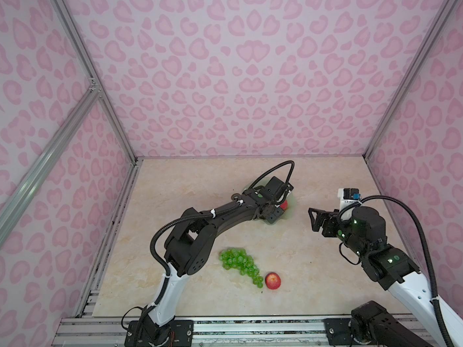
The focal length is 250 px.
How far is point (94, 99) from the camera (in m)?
0.891
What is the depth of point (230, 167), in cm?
119.0
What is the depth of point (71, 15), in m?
0.785
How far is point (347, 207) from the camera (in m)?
0.634
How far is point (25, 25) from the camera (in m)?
0.660
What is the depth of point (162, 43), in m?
0.865
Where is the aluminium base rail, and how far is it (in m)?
(70, 335), 0.767 m
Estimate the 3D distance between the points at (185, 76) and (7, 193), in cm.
66.5
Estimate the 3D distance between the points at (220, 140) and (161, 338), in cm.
82.3
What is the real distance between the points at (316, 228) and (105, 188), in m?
0.869
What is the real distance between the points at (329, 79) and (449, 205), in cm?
60.7
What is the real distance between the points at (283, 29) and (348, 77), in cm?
32.5
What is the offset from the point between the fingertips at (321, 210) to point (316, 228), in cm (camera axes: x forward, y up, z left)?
-7.5, -4.3, 4.2
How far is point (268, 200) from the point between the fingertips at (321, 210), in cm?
19.1
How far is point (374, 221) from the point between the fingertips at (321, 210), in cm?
23.4
